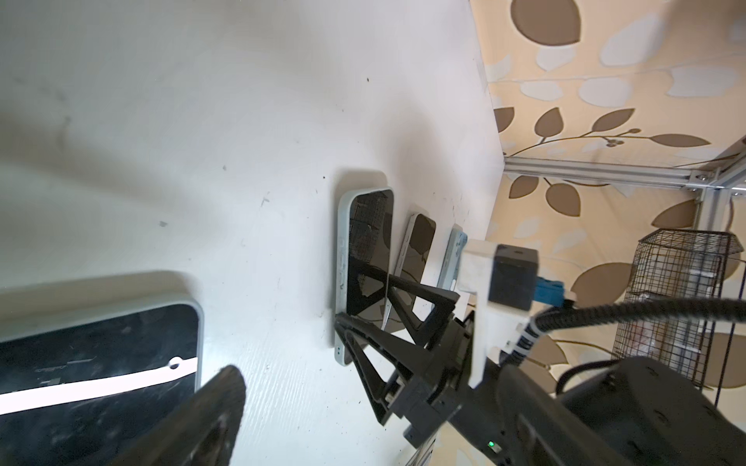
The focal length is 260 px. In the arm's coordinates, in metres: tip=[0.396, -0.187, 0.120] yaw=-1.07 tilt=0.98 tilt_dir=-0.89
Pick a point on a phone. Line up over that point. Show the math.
Phone: pixel (366, 206)
Where the gripper would land: (220, 295)
Gap right in the image: about 0.117 m
Gap up in the image: about 0.030 m
Image right, in the arm's axes = (cos(yaw), sin(yaw)) = (cos(-1.07), sin(-1.07)) = (0.480, -0.877)
Image up, in the arm's axes = (-sin(yaw), cos(yaw)) = (0.877, 0.480)
Move = gap right * image right + gap up * image up = 0.117 * (0.480, -0.877) + 0.030 * (0.877, 0.480) = (0.082, -0.088) m
Target = tip + move = (0.396, -0.187) + (0.082, -0.088) = (0.478, -0.275) m
Distance to move = sqrt(0.082^2 + (-0.088)^2) = 0.120 m
Lined up already (within 0.02 m)? 0.120 >= 0.02, so no
